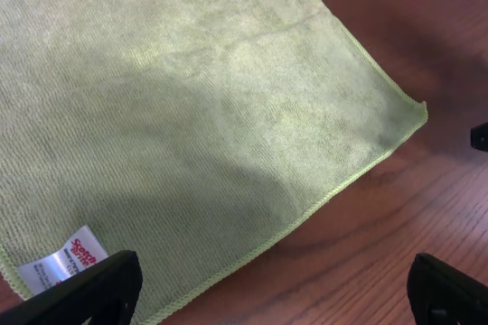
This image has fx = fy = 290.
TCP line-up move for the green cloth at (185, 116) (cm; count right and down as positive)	(-5.8, -1.3)
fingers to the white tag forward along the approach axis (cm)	4.1
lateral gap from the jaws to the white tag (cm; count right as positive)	-9.5
